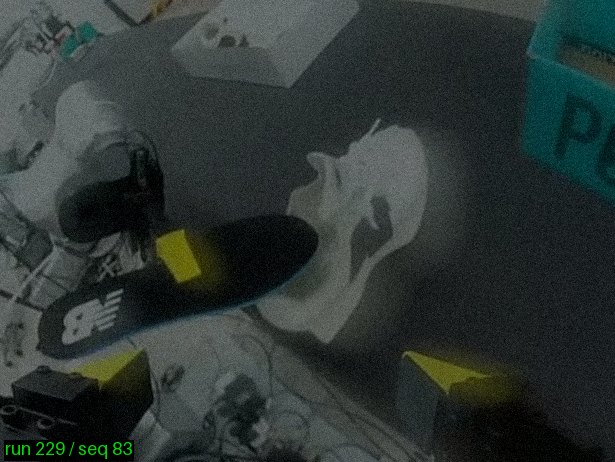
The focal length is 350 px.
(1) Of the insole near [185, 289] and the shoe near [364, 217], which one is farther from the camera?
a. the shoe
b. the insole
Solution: a.
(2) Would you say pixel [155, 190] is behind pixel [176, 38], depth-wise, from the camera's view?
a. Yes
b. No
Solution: b.
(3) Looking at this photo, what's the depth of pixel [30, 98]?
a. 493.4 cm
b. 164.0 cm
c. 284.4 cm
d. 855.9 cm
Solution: c.
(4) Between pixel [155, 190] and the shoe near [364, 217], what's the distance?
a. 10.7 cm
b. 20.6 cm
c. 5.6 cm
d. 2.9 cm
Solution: b.
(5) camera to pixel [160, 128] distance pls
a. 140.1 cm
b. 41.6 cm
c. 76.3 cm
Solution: c.
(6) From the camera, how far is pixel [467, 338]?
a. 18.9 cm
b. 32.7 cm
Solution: b.
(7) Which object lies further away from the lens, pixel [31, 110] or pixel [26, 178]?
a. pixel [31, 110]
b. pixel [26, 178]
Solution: a.
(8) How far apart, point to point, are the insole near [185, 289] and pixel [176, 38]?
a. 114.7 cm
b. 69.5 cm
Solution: a.
